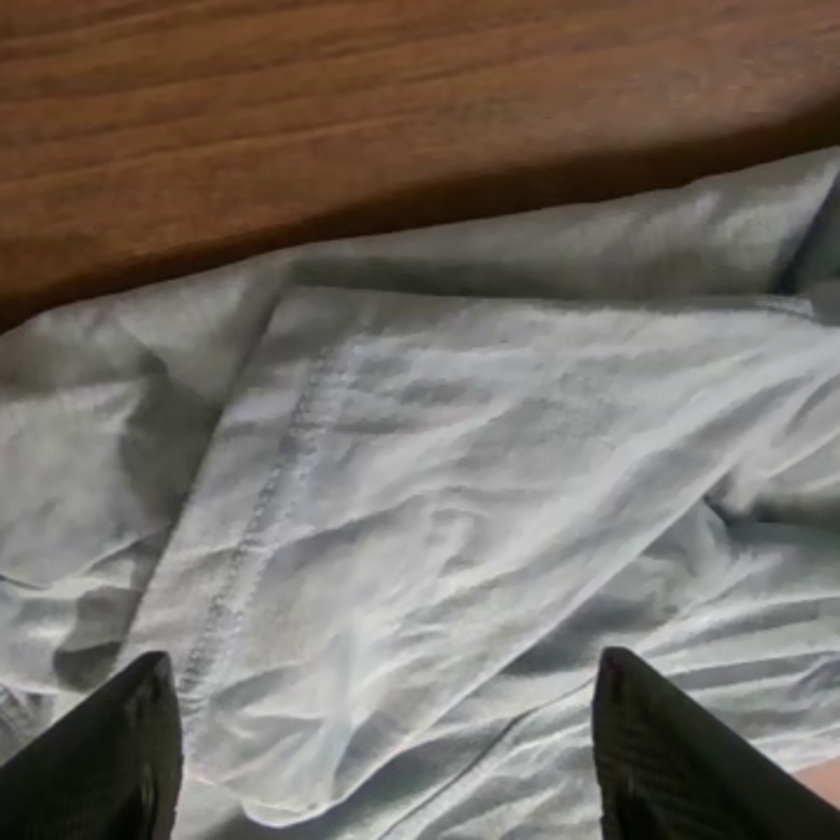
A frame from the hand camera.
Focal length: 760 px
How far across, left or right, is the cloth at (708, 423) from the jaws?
right: 2.9 inches
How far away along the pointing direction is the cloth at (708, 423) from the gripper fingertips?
approx. 3.5 inches
